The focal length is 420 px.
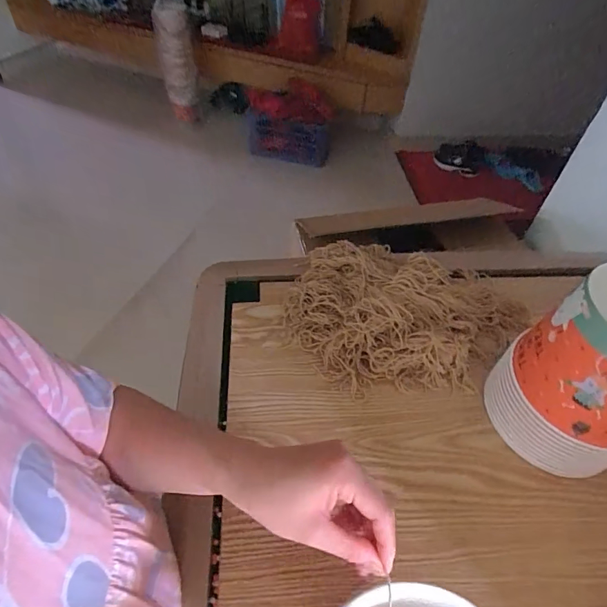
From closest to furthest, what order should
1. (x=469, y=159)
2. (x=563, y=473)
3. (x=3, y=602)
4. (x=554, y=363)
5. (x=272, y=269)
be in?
(x=3, y=602)
(x=554, y=363)
(x=563, y=473)
(x=272, y=269)
(x=469, y=159)

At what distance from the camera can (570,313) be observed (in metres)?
0.404

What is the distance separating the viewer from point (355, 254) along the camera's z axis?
63.9cm

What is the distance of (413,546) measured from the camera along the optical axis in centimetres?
43.7

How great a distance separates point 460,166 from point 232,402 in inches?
92.36

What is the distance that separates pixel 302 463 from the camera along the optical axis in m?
0.290

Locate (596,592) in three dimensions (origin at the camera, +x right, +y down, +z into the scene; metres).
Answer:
(0.290, 0.287, 0.412)

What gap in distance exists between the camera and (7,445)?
24.8cm

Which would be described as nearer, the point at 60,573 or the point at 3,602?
the point at 3,602

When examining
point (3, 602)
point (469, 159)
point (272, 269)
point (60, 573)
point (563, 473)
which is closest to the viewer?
point (3, 602)

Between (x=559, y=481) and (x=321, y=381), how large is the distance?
301 mm

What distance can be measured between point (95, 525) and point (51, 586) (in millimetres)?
40

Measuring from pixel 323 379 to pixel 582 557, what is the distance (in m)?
0.333

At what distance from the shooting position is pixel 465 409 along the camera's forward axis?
1.756 ft

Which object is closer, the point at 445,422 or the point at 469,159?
the point at 445,422

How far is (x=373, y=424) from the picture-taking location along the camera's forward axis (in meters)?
0.521

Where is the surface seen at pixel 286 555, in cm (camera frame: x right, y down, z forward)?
(-1.8, 25.7, 42.6)

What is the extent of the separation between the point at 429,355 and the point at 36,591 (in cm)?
44.0

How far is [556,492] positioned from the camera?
1.555 feet

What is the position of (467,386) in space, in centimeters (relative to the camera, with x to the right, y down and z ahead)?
(21.9, 11.1, 55.5)

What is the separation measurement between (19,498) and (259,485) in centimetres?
14.2

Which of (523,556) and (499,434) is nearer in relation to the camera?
(523,556)

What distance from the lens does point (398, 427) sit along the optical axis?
0.517 meters
